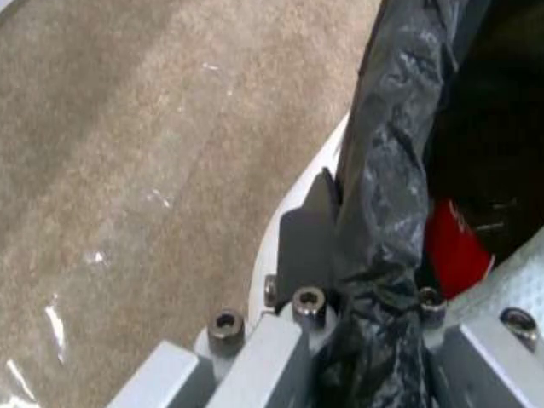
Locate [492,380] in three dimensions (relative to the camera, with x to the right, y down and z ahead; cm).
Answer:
(4.1, 2.5, 7.5)

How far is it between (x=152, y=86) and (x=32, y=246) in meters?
0.186

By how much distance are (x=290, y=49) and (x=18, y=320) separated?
1.291 feet

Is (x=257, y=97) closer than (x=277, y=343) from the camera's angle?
No

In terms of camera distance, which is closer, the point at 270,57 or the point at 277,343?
the point at 277,343

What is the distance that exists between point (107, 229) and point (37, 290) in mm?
73

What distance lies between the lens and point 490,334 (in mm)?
82

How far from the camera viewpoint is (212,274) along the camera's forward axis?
446 mm

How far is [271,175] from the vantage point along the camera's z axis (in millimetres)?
504

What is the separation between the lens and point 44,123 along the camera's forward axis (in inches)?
18.19

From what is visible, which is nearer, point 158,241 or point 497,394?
point 497,394

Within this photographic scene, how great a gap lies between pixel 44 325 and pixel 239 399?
38.1cm

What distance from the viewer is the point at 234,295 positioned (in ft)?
1.460

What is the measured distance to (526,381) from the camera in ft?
0.232

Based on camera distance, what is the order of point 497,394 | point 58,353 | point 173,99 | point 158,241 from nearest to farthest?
point 497,394 < point 58,353 < point 158,241 < point 173,99

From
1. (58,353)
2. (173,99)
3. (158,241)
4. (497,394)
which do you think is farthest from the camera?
(173,99)

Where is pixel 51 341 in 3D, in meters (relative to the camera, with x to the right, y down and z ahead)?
(-0.197, 0.092, 0.390)

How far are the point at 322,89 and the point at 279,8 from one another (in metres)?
0.114

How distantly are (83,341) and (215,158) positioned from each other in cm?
19.8

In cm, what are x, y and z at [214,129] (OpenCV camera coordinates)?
(-6.7, -6.8, 50.6)

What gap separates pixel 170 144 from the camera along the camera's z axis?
486mm

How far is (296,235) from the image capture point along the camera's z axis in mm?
117

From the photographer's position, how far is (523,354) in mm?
76
